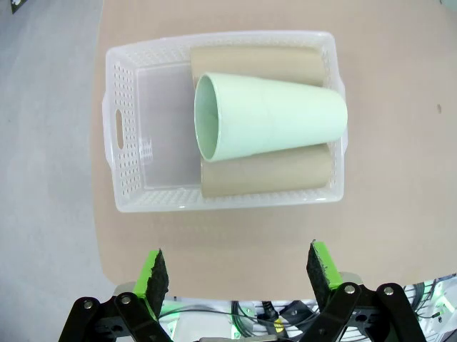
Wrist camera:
[request] Would a ruler show the mint cup as wider than 3 centimeters?
[reply] Yep.
[request] Report the depth value at the mint cup. In centimetres, please. No need to be exact.
[reply] Roughly 22 centimeters.
